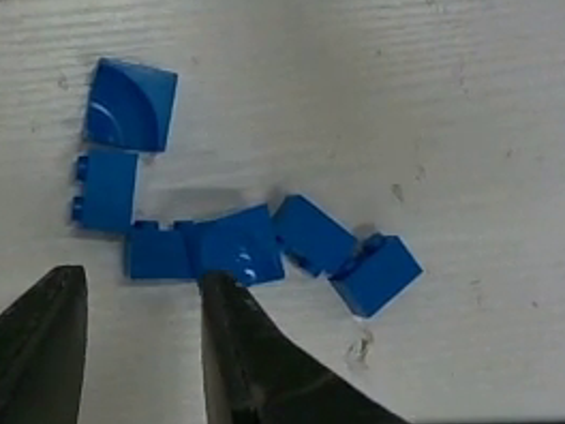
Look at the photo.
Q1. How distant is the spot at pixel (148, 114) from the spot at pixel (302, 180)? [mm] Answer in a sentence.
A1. The segment joining the spot at pixel (302, 180) and the spot at pixel (148, 114) has a length of 37 millimeters.

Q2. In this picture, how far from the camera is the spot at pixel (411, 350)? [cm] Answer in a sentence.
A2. Measured from the camera, the spot at pixel (411, 350) is 18.6 centimeters away.

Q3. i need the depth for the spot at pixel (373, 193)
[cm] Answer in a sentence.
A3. From where the picture was taken, the spot at pixel (373, 193) is about 18.4 centimeters away.

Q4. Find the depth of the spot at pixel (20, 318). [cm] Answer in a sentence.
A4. In camera coordinates, the spot at pixel (20, 318) has a depth of 11.4 centimeters.

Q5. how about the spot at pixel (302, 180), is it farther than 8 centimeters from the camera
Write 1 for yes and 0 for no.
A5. 1

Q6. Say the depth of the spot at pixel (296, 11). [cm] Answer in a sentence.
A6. The range from the camera to the spot at pixel (296, 11) is 17.9 centimeters.

